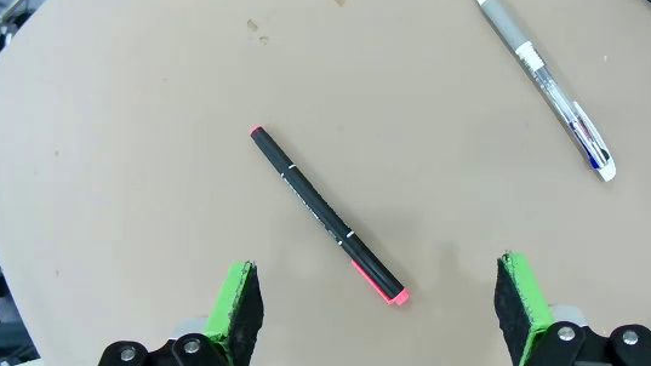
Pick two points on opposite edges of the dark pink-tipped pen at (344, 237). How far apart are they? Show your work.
Physical size ≈ 13.3 cm
Endpoints: (251, 131), (403, 303)
Apparent size = √((403 − 251)² + (303 − 131)²) = 230 px
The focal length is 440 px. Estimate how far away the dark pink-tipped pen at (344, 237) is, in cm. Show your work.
Distance from the camera = focal length × physical size / apparent size = 440 × 13.3 / 230 = 25.4 cm
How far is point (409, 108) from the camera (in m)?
0.251
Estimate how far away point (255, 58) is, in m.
0.269
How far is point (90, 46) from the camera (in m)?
0.293
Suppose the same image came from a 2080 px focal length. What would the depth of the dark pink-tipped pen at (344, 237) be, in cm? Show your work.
Distance from the camera = focal length × physical size / apparent size = 2080 × 13.3 / 230 = 120.3 cm
